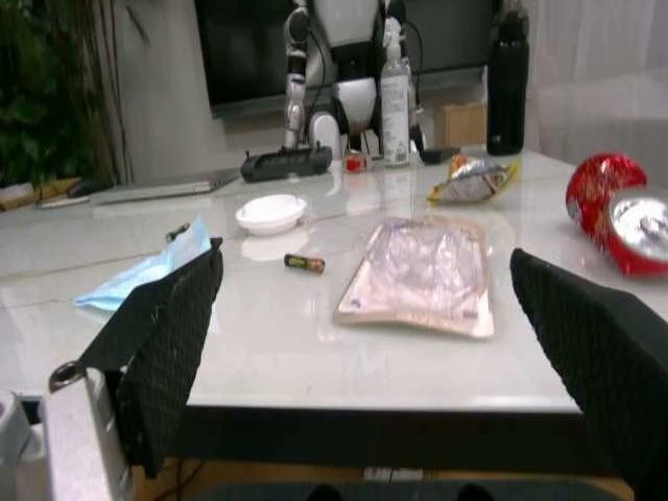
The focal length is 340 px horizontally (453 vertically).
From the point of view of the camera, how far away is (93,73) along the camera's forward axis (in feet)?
7.656

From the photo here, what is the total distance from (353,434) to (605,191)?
0.864 feet

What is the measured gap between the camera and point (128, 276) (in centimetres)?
31.1

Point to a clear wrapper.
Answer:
[418,273]

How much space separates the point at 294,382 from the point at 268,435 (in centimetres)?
2.5

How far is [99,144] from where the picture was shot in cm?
243.2

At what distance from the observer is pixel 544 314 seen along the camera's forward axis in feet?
0.328

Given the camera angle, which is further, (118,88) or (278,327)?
(118,88)

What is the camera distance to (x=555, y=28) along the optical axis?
5.135ft

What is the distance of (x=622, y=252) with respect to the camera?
0.234m

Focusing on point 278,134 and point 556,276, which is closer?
point 556,276

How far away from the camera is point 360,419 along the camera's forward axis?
0.166 metres

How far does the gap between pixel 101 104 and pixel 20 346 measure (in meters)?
2.713

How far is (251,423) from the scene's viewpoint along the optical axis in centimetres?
17.8

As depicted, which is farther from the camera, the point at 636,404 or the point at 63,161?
the point at 63,161

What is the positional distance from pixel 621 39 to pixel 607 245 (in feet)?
4.515

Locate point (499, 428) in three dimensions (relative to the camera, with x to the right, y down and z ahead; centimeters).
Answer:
(7.9, 6.2, 15.7)

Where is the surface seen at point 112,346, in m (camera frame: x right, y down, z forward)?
(-0.050, 0.016, 0.076)

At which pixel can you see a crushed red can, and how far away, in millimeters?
[621, 214], 238 millimeters
